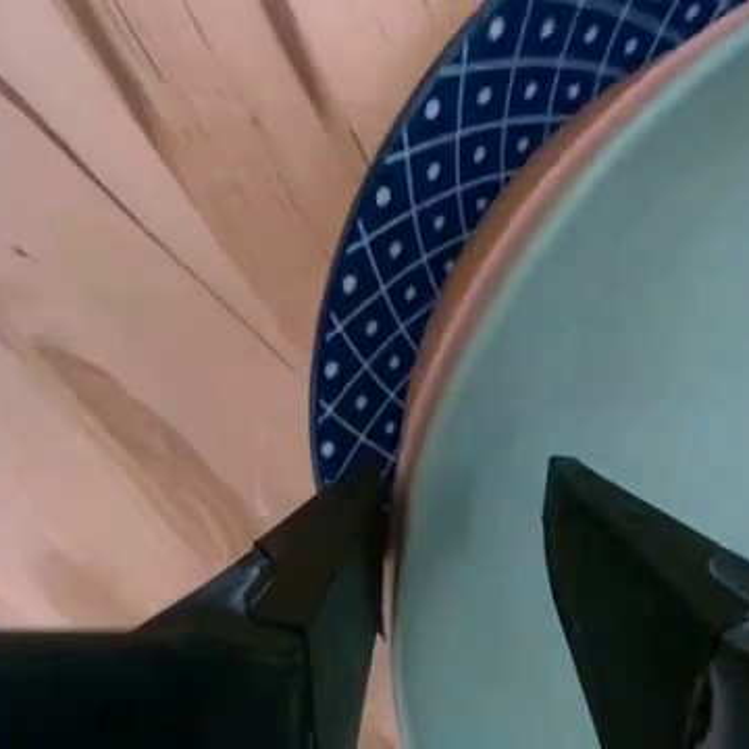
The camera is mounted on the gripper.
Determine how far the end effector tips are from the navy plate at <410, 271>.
About 41 millimetres straight-line.
